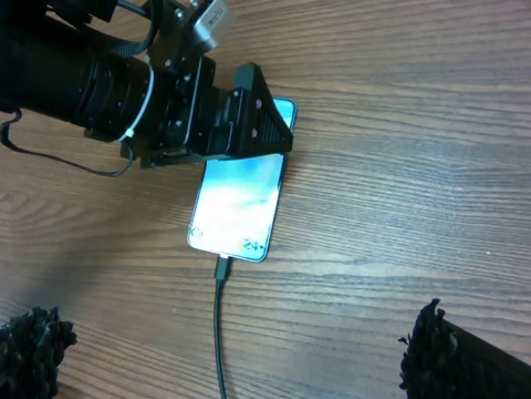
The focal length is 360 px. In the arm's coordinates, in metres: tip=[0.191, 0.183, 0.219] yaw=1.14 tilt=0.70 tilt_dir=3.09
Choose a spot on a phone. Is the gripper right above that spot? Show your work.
Phone: pixel (238, 208)
Spot straight below the gripper: (320, 293)
Error right in the picture ~ -0.074 m
Error up in the picture ~ 0.078 m
Picture right, in the arm's axes = (cos(yaw), sin(yaw)) = (cos(1.14), sin(1.14)) = (0.418, 0.909)
Picture up, in the arm's axes = (-sin(yaw), cos(yaw)) = (-0.909, 0.418)
Move = error right * picture right + error up * picture up = -0.074 * (0.418, 0.909) + 0.078 * (-0.909, 0.418) = (-0.102, -0.035) m
Goal = tip + move = (0.191, 0.183) + (-0.102, -0.035) = (0.089, 0.148) m
Length of the move = sqrt((-0.102)**2 + (-0.035)**2) = 0.108 m
Lined up (within 0.02 m)? 0.108 >= 0.02, so no
